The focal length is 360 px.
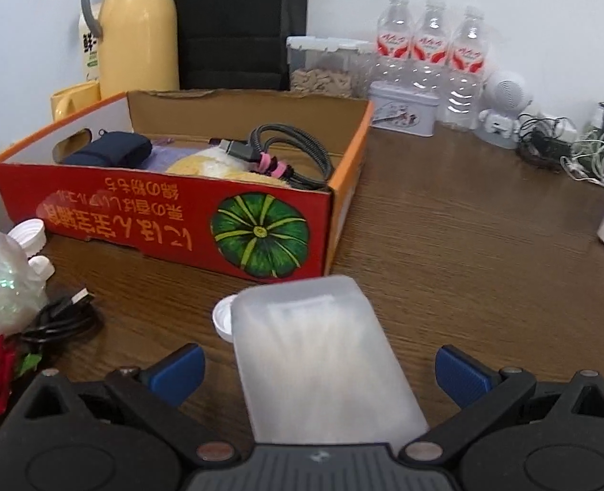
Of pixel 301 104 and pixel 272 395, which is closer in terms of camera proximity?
pixel 272 395

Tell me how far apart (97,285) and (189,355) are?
0.143m

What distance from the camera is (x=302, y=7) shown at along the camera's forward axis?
0.521 metres

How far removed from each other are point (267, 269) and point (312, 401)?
0.117 meters

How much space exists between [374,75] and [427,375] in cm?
49.7

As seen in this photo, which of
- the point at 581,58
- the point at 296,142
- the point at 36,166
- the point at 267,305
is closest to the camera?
the point at 267,305

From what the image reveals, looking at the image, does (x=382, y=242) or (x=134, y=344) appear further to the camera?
(x=382, y=242)

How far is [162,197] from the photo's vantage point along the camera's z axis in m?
0.198

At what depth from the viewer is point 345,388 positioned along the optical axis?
10.5 centimetres

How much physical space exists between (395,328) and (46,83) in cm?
121.0

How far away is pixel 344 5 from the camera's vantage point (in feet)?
1.718

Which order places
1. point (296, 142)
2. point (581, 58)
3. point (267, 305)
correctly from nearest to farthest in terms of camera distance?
point (267, 305), point (296, 142), point (581, 58)

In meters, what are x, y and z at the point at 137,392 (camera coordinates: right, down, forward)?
(-0.040, 0.035, 0.074)

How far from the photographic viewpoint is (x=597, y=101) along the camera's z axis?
44.0 centimetres

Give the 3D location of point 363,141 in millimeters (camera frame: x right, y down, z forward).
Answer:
(44, -76, 249)

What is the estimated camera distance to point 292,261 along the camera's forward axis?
20.3 centimetres

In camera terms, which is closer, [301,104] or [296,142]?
[296,142]

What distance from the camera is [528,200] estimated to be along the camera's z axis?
35.0cm

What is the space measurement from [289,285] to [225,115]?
0.320 meters

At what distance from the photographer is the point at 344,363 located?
4.39 inches

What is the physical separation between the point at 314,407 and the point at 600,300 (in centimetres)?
27.1

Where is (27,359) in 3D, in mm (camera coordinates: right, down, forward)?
(-150, 58, 142)

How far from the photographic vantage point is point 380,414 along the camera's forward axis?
97 mm
